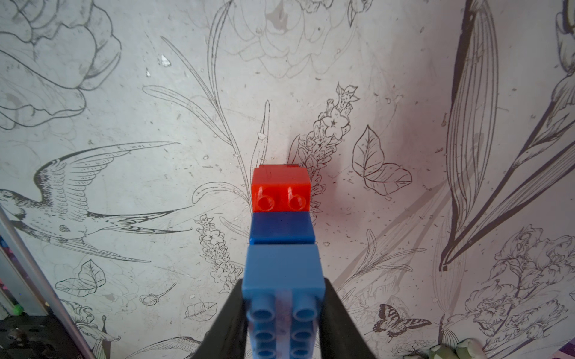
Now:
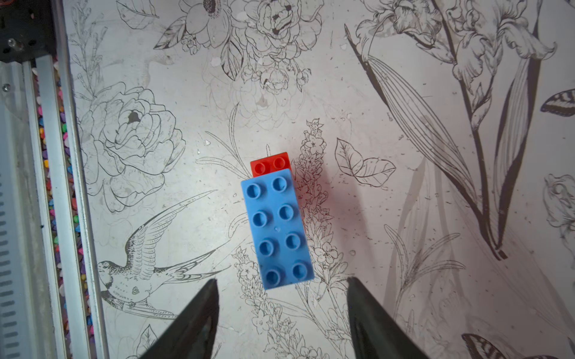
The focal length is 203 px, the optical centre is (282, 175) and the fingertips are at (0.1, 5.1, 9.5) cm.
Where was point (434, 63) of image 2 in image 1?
[549, 62]
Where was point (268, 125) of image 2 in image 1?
[277, 69]
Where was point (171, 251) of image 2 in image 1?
[110, 200]
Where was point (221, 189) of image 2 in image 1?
[186, 144]
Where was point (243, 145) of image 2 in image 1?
[228, 87]
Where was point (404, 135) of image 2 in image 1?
[444, 149]
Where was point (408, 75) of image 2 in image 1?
[507, 67]
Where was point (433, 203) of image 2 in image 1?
[422, 223]
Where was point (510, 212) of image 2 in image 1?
[476, 243]
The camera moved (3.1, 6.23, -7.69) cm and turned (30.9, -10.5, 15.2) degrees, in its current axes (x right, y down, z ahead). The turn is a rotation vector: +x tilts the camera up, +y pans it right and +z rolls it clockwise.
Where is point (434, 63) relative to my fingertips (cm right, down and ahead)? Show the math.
Same point in image 1: (549, 62)
Lens distortion: small
Corrected for the turn = (549, 62) rotated by (-30.9, 10.5, -15.2) degrees = (561, 101)
Shift in x = 561 − 434 = 127 px
Pixels from centre = 561 − 282 = 279 px
Depth = (focal length × move right − pixels from centre × move ahead) ÷ shift = (203 × 3.1 − 279 × (-7.69)) ÷ 127 = (629.3 − (-2145.51)) ÷ 127 = 2774.81 ÷ 127 = 21.8 cm
Right of the camera ≈ 16.4 cm
Down from the camera ≈ -11.2 cm
From the fingertips = (right, down, depth) − fingertips = (16.4, -11.2, 21.8) − (0.1, 5.1, 9.5) = (16.3, -16.3, 12.3) cm
Between the fingers? no
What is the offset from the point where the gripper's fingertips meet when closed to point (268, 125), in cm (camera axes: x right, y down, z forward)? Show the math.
Same point in image 1: (277, 69)
Lens distortion: small
Corrected for the turn = (277, 69) rotated by (-30.9, 10.5, -15.2) degrees = (302, 185)
Shift in y = 185 − 125 = 60 px
Pixels from centre = 185 − 175 = 10 px
Depth = (focal length × move down − pixels from centre × move ahead) ÷ shift = (203 × 6.23 − 10 × (-7.69)) ÷ 60 = (1264.69 − (-76.9)) ÷ 60 = 1341.59 ÷ 60 = 22.4 cm
Right of the camera ≈ -1.5 cm
Down from the camera ≈ -5.1 cm
From the fingertips = (right, down, depth) − fingertips = (-1.5, -5.1, 22.4) − (0.1, 5.1, 9.5) = (-1.6, -10.2, 12.9) cm
Between the fingers? no
